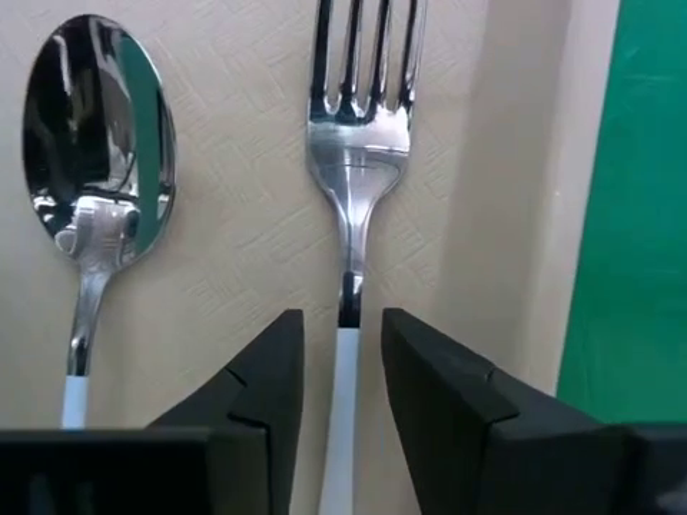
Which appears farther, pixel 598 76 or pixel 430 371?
pixel 598 76

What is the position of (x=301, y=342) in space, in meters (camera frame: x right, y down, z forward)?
(-0.008, 0.017, 0.091)

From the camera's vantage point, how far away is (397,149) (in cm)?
11.3

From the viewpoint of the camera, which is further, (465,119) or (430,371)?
(465,119)

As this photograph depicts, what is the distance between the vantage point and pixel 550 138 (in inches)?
4.81

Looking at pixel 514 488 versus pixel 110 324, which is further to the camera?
pixel 110 324

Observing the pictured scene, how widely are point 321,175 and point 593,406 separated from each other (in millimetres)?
93

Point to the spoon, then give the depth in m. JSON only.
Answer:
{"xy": [96, 150], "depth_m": 0.101}

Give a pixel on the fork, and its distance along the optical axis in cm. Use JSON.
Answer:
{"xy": [361, 116], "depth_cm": 11.2}

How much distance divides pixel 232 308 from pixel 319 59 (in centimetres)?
6.5

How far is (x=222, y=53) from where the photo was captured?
0.377ft

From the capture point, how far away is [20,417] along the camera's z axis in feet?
0.377

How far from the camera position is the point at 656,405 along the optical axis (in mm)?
128

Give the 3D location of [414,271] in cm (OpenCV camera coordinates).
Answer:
(1.8, 0.3, 12.1)

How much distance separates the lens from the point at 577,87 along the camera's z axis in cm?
12.2

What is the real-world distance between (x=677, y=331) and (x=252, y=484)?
126mm

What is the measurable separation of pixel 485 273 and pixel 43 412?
0.121 m

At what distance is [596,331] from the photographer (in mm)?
126

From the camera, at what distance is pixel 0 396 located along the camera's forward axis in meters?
0.115
